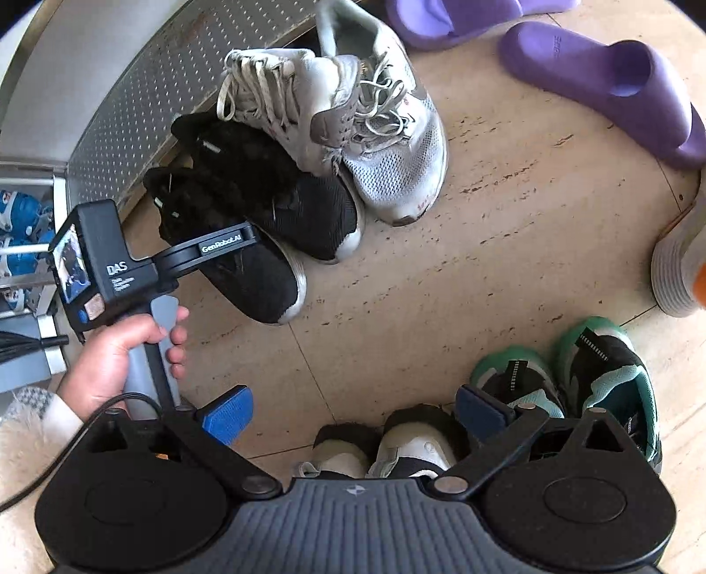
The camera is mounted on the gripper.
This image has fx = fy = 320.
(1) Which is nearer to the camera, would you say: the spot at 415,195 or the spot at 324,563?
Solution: spot at 324,563
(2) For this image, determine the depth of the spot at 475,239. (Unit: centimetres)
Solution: 30.7
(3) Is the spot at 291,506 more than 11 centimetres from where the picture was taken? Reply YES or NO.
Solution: NO.
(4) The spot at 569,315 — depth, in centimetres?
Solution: 28.3
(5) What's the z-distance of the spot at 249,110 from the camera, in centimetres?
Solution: 25.3
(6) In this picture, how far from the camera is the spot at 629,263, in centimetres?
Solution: 25.1
